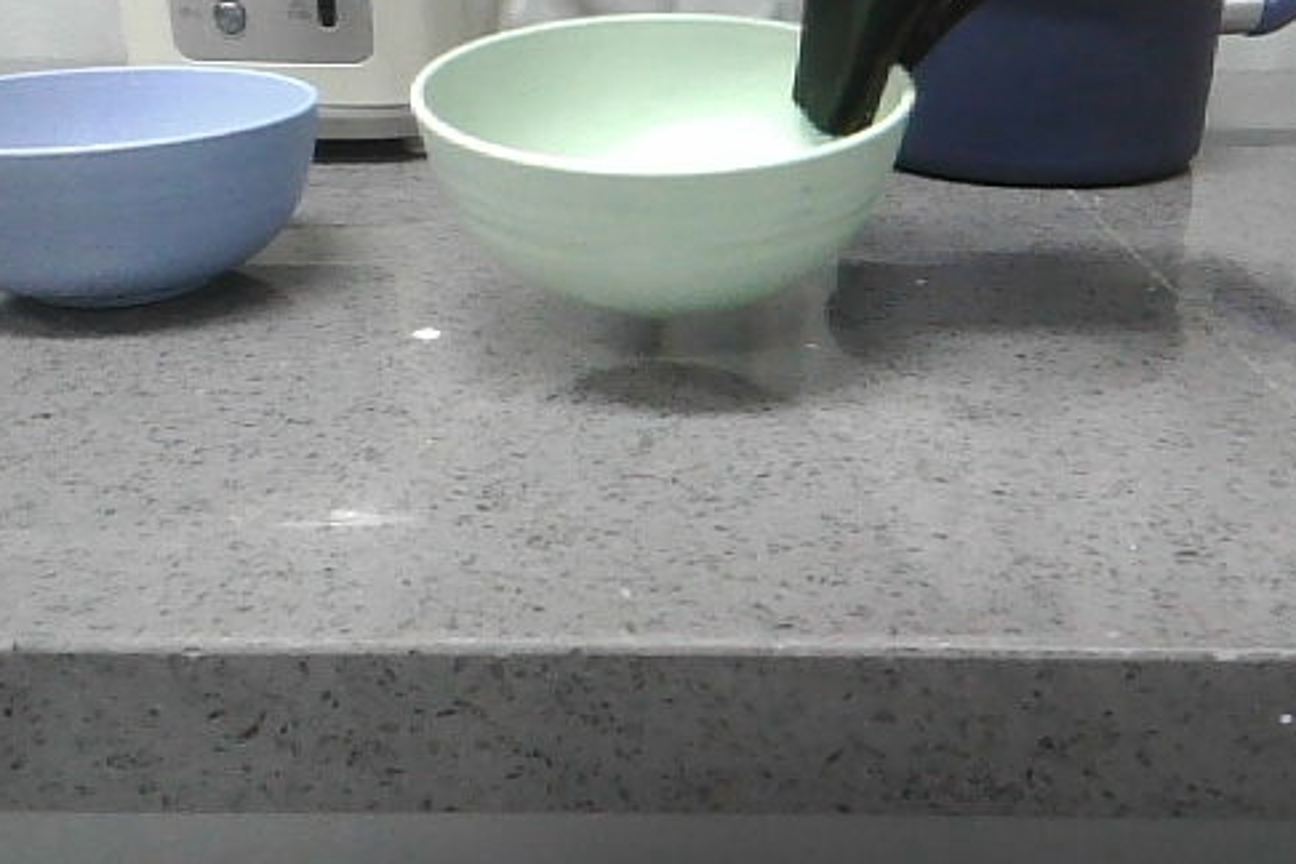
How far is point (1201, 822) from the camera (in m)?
0.284
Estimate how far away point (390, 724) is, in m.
0.250
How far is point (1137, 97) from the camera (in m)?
0.536
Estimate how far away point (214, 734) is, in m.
0.251
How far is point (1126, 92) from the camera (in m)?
0.533
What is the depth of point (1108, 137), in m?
0.537
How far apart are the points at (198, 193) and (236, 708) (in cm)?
18.4
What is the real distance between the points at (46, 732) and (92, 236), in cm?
16.9
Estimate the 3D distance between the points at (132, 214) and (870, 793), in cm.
25.8
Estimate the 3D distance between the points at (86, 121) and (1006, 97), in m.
0.350
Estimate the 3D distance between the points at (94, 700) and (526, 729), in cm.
8.2
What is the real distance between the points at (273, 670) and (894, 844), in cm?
13.6
